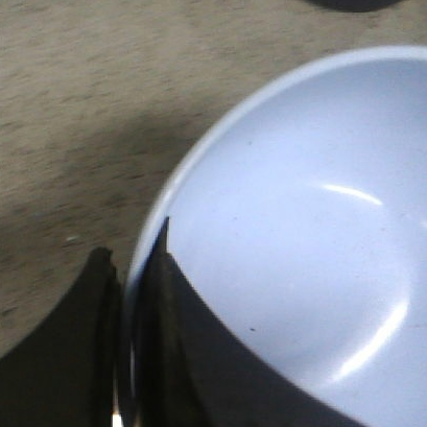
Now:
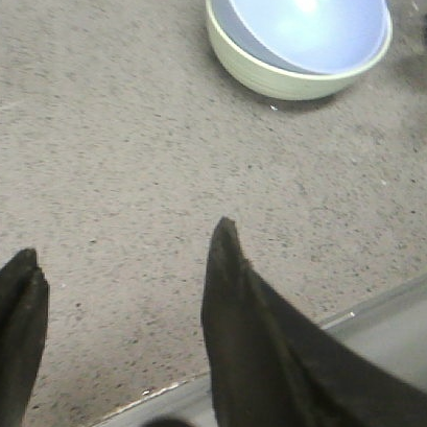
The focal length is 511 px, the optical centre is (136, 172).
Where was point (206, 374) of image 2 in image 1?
out of view
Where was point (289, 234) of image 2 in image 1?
out of view
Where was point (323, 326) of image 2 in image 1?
out of view
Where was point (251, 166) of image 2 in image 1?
out of view
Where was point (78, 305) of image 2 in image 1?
out of view
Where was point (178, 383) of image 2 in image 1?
out of view
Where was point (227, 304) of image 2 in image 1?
on the gripper
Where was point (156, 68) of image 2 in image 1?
hidden
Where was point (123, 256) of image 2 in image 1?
out of view
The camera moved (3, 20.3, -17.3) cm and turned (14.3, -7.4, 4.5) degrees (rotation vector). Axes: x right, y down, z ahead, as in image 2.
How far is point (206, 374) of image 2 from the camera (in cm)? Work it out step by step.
Match in image 1: out of view, so can't triangulate
Depth by eye ≈ 29.1 cm
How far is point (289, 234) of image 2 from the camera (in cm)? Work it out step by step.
Match in image 1: out of view, so can't triangulate
Depth by eye ≈ 34.0 cm
